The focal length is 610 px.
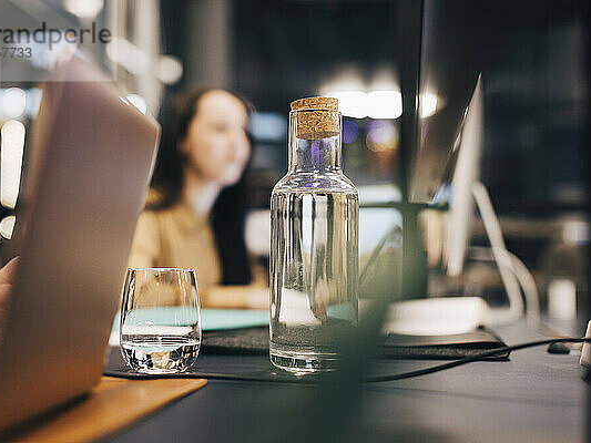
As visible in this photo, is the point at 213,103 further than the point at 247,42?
No

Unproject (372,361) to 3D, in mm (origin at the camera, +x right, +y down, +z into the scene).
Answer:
(33, 61, 263)

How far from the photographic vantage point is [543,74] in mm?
4114

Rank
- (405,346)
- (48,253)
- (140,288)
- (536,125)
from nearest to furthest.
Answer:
(48,253)
(140,288)
(405,346)
(536,125)

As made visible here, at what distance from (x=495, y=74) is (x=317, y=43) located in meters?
6.77

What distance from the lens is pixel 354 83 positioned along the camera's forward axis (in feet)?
21.8

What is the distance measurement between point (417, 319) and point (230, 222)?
1.58 m

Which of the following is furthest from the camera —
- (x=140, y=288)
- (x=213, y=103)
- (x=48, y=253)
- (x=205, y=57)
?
(x=205, y=57)

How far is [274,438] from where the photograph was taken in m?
0.29

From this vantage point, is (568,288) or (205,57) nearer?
(568,288)

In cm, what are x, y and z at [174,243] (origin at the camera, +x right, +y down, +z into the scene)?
(-42, 8, 210)

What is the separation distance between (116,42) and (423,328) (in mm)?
2813

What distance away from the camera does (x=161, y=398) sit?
38 cm

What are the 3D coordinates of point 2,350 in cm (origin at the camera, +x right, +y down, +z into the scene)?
(-13, 6, 26)

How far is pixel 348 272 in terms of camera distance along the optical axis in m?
0.50

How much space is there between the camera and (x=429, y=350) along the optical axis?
569 mm

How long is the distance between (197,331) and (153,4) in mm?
3483

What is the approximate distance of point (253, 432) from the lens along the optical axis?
1.01ft

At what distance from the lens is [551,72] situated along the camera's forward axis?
4.26m

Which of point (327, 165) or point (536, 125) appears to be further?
point (536, 125)

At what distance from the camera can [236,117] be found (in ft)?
7.20

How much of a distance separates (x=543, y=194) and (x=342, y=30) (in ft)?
9.43

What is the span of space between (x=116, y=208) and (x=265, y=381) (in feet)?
0.56
